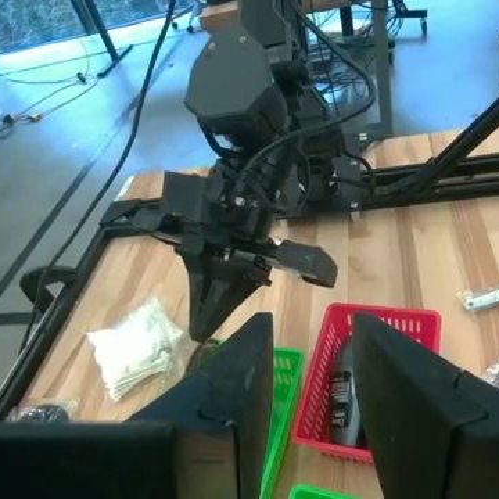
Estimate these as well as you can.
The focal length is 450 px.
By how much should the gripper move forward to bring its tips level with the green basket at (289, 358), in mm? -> 288 mm
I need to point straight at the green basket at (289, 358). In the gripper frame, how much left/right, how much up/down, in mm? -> 1 mm right, 194 mm down
